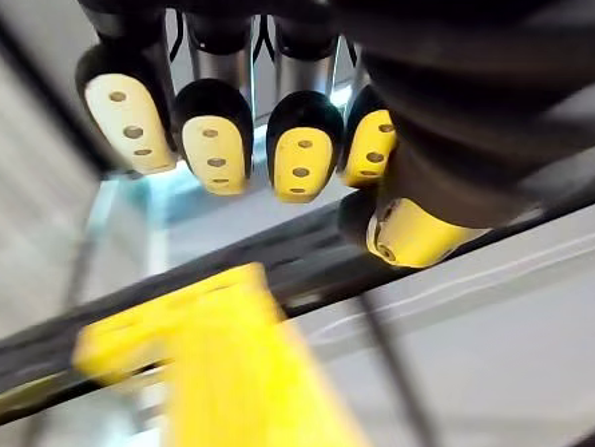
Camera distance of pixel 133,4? 74 millimeters.
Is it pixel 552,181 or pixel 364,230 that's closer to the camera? Pixel 552,181.
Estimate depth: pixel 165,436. 97 millimeters.
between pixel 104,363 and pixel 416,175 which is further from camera Pixel 104,363.
